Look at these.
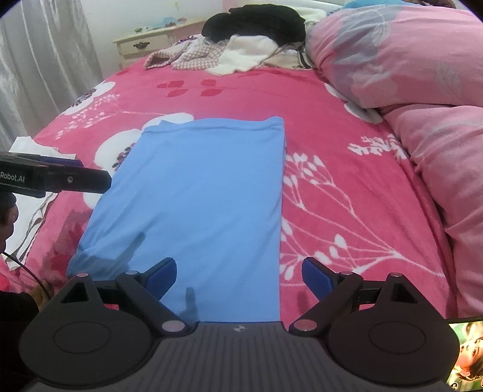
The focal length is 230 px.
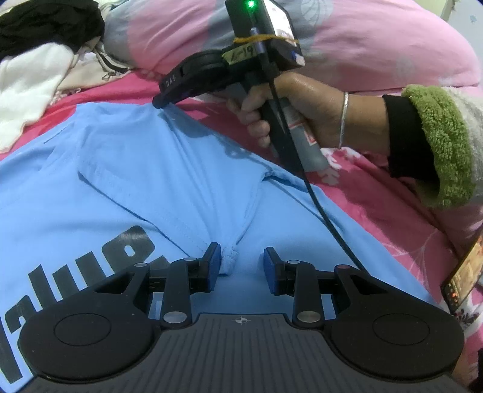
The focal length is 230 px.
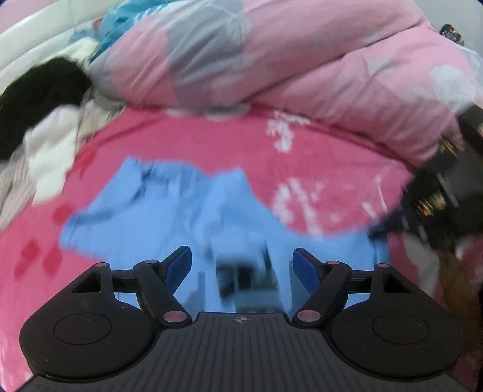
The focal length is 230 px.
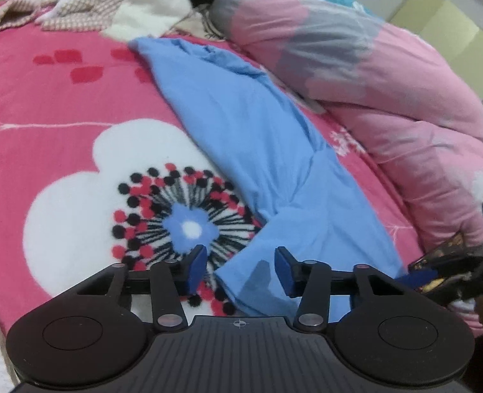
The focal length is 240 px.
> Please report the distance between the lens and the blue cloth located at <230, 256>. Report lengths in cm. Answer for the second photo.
about 15.1 cm
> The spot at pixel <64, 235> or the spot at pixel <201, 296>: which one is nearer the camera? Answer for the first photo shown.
the spot at pixel <201, 296>
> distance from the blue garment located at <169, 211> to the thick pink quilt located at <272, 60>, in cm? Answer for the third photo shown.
about 28.2 cm
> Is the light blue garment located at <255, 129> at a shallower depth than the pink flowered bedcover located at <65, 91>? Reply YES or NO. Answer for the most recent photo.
NO
